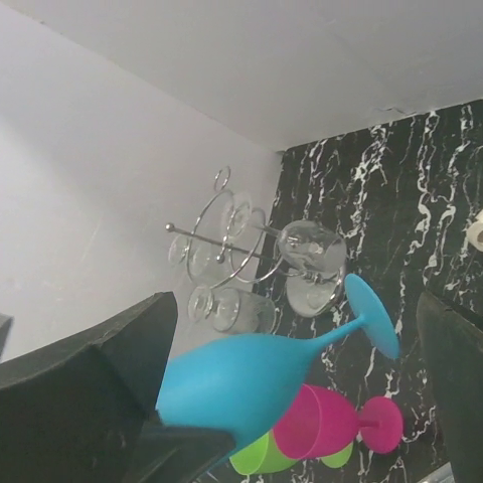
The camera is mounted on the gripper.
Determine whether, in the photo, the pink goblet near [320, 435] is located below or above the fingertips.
below

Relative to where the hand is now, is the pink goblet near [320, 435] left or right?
right

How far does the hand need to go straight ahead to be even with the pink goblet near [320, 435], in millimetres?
65 mm

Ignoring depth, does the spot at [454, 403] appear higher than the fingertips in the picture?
no

